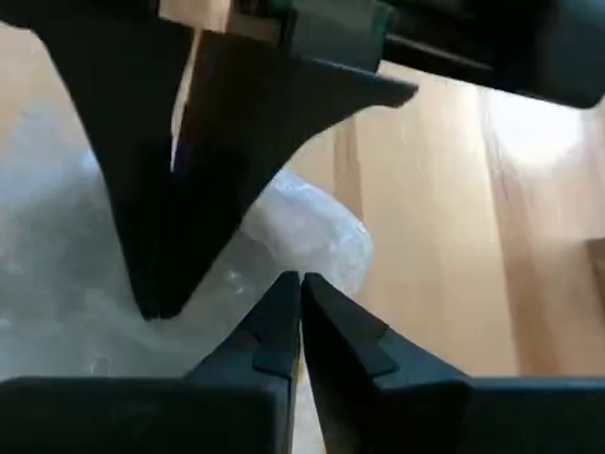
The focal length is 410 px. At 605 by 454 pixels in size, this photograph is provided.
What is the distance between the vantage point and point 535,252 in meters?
0.24

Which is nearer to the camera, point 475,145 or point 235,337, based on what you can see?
point 235,337

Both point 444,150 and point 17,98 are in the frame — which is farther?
point 444,150

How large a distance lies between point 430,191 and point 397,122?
0.04m

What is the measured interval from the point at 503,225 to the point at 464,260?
1.40 inches

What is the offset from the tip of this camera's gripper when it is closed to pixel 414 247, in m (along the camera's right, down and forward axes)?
(0.057, -0.008, 0.113)

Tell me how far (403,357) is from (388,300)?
15.0 cm

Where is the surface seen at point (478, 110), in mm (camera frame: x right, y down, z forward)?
(107, -71, 256)

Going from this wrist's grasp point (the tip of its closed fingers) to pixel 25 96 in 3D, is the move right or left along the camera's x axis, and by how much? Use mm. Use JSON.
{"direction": "left", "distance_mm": 128}

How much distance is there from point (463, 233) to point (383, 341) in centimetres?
18.0

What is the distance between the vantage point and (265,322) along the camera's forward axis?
0.07m

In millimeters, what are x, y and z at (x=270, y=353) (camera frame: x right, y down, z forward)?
(-5, 20, 64)

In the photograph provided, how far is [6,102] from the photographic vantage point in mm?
173

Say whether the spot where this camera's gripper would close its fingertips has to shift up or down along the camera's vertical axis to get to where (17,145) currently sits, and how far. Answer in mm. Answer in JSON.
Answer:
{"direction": "up", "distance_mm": 55}

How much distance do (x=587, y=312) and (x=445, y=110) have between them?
0.14 metres

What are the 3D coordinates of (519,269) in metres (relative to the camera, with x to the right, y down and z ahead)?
(0.123, 0.024, 0.240)

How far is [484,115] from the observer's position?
10.11 inches

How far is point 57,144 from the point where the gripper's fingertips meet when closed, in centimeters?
14.0

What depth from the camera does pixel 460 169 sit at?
0.24 m

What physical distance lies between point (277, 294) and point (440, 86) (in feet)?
0.69

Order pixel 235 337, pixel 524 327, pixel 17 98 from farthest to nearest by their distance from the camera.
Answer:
pixel 524 327
pixel 17 98
pixel 235 337

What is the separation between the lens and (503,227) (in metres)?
0.24

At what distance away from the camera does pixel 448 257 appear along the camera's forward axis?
22.8 cm

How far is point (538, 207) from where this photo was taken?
0.25 metres

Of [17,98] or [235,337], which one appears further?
[17,98]

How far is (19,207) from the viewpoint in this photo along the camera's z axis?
166mm

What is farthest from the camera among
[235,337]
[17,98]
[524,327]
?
[524,327]
